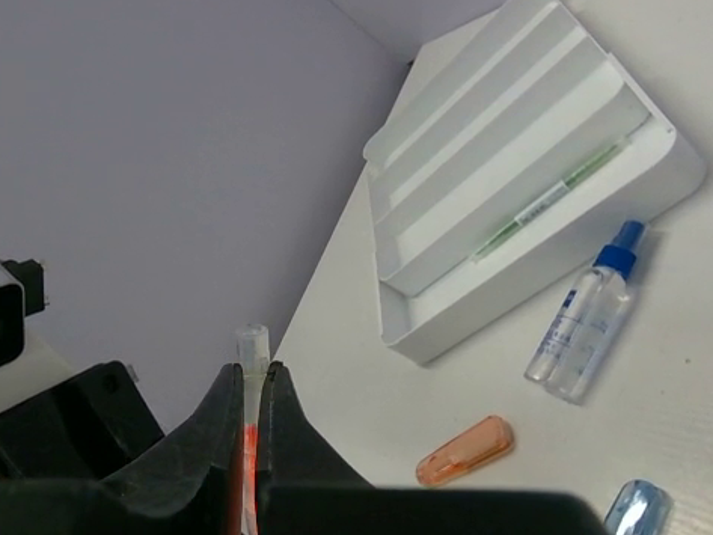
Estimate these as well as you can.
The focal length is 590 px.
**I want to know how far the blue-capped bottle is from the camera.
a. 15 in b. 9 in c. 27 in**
a

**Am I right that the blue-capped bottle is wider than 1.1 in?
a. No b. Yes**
b

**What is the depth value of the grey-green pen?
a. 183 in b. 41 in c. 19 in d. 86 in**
c

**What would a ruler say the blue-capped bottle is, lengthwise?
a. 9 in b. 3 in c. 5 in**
c

